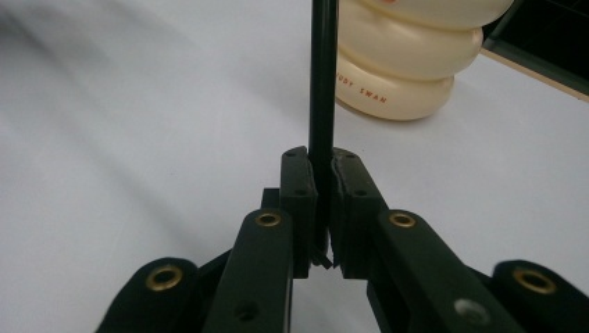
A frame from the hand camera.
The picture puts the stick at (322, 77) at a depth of 81 mm.
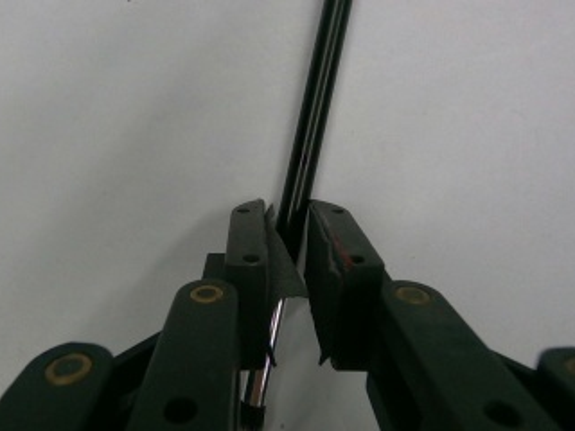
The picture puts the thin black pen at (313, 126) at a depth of 106 mm.
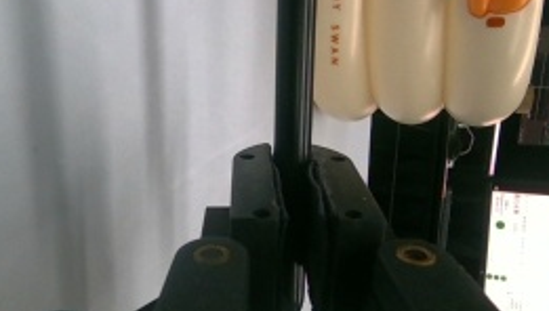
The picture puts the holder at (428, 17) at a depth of 185 mm.
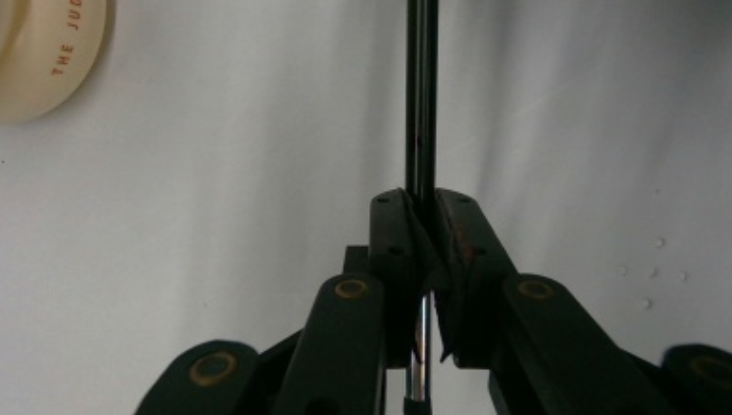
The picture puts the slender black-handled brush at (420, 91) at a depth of 88 mm.
